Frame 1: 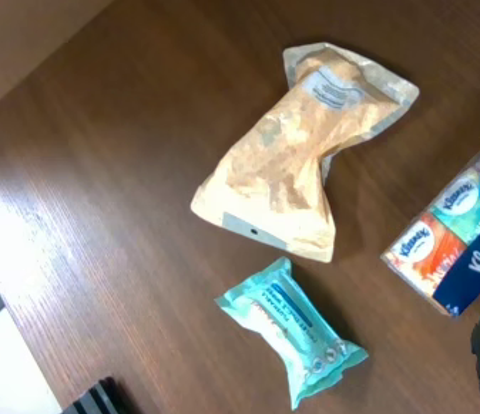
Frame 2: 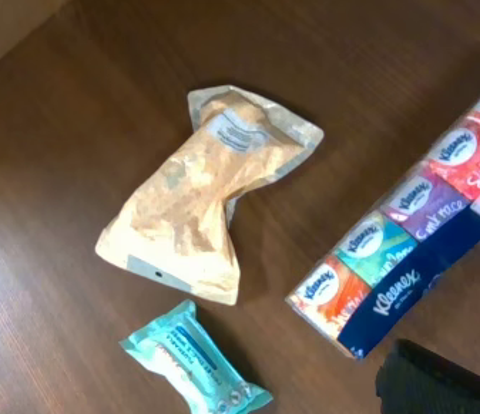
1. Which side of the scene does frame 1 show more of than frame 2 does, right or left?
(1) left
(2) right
(1) left
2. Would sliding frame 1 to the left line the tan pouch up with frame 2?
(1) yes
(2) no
(1) yes
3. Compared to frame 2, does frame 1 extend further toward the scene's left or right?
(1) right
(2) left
(2) left
